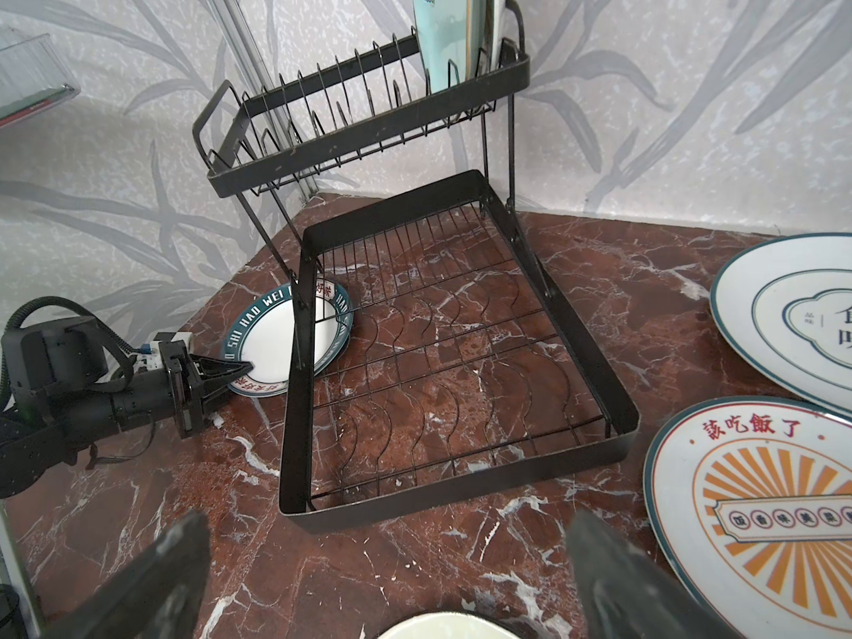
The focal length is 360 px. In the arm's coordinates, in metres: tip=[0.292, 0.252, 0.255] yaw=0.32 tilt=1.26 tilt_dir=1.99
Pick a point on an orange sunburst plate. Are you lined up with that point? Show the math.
Orange sunburst plate: at (782, 509)
Where the gripper would land, going straight down: below the image
Error right in the image ≈ 0.217 m
Error up in the image ≈ 0.064 m
Image right, in the arm's axes = (cos(yaw), sin(yaw)) = (cos(0.32), sin(0.32)) = (0.949, 0.315)
Image up, in the arm's axes = (-sin(yaw), cos(yaw)) = (-0.315, 0.949)
Move = error right × image right + error up × image up = 0.217 × (0.949, 0.315) + 0.064 × (-0.315, 0.949) = (0.186, 0.129) m
New position = tip + move = (0.292, 0.252) + (0.186, 0.129) = (0.478, 0.381) m
Length of the move = √(0.186² + 0.129²) = 0.226 m
Lined up (within 0.02 m)? 0.226 ≥ 0.02, so no
